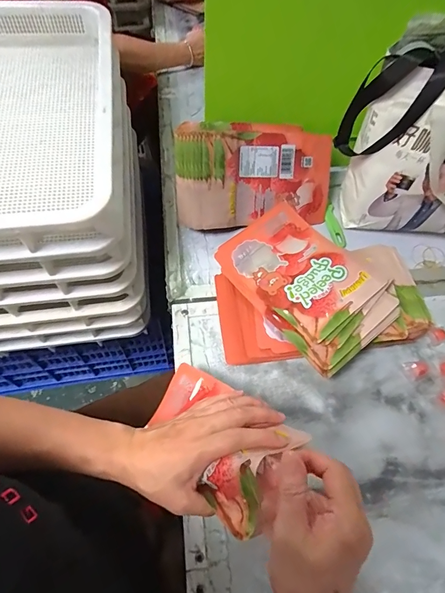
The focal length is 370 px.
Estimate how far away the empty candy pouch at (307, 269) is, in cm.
58.5
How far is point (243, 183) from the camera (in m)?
0.625
